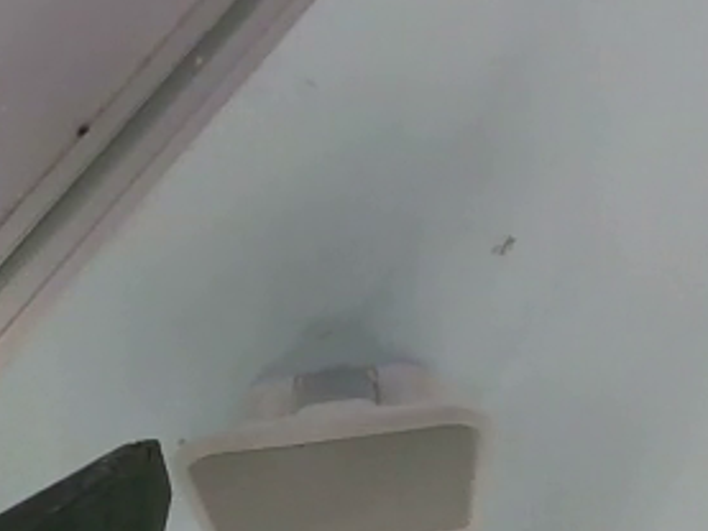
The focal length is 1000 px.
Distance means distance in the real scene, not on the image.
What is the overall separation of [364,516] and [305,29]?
0.599 ft

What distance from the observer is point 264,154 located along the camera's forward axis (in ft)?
1.12

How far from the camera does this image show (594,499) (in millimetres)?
309

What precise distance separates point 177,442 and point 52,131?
0.12 meters

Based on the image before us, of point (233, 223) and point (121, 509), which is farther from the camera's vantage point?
point (233, 223)

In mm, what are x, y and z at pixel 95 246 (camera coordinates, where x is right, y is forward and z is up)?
(-83, 335, 6)

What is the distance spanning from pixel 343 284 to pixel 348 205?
0.03 metres

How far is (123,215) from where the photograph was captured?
33.7 cm

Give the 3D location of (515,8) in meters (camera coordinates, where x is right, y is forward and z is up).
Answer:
(0.057, 0.352, 0.090)

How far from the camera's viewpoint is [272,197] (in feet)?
1.10

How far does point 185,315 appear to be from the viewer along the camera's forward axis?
0.33 metres

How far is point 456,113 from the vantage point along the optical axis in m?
0.34

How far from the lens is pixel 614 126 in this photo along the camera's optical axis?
0.34 metres

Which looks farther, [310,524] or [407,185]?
[407,185]

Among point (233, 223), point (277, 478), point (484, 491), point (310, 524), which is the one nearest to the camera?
point (277, 478)

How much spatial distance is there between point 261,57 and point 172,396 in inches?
4.68

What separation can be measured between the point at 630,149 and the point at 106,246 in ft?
0.58

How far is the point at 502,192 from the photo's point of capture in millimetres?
335

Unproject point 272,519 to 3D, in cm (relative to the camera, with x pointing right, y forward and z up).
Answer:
(-1.9, 23.0, -5.9)

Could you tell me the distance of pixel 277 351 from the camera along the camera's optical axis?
0.32 meters

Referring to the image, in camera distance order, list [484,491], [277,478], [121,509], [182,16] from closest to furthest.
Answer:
1. [121,509]
2. [277,478]
3. [484,491]
4. [182,16]

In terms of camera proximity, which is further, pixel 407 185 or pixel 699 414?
pixel 407 185

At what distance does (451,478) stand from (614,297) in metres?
0.12
